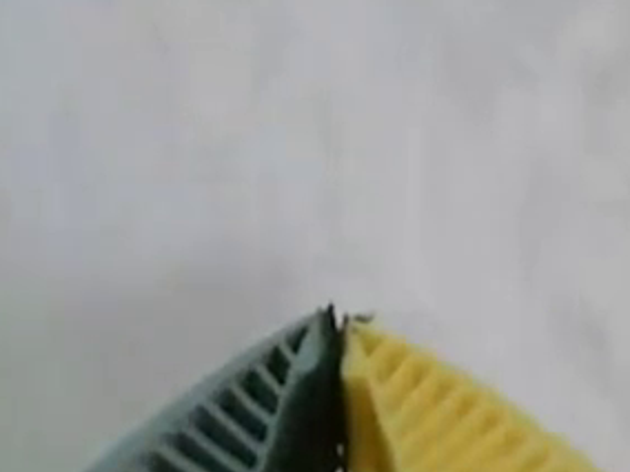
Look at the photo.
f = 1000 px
Q: Estimate the distance between the camera and pixel column 107, row 74.
[1] 15.3 cm
[2] 41.4 cm
[3] 25.2 cm
A: [1] 15.3 cm
Q: Report the depth value at pixel column 112, row 422.
[1] 27.7 cm
[2] 14.7 cm
A: [2] 14.7 cm
Q: How far does pixel column 349, row 100 sit from pixel column 107, row 74?
[1] 14.3 cm
[2] 3.7 cm
[3] 5.8 cm
[4] 9.1 cm
A: [2] 3.7 cm
Q: I need to know: is pixel column 571, row 275 over 27 cm from the camera?
[1] No
[2] Yes
A: [1] No
Q: Tell me how far it is between pixel column 429, row 134 and pixel column 591, row 45.
[1] 2.8 cm
[2] 1.2 cm
[3] 4.4 cm
[4] 1.8 cm
A: [1] 2.8 cm
Q: Quick one: depth of pixel column 349, row 100?
[1] 14.9 cm
[2] 39.4 cm
[3] 24.2 cm
[4] 64.0 cm
A: [1] 14.9 cm
Q: what depth is pixel column 622, row 91 at
[1] 41.2 cm
[2] 14.5 cm
[3] 24.5 cm
[4] 69.3 cm
A: [2] 14.5 cm
